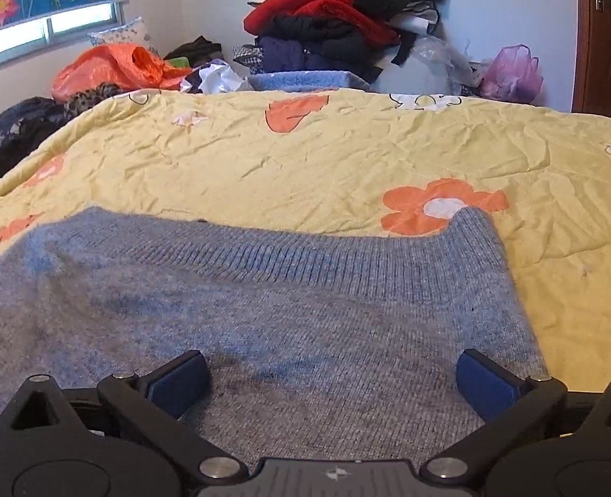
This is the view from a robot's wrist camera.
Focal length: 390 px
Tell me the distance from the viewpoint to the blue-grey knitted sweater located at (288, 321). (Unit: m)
Roughly 0.169 m
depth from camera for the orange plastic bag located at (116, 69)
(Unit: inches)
Roughly 33.5 in
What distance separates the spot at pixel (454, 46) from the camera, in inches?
Roughly 71.9 in
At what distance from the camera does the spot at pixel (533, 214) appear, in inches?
Roughly 9.5 in
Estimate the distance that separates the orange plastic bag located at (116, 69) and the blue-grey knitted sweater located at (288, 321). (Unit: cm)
Roughly 97.8 cm
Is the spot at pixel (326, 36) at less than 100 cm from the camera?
No
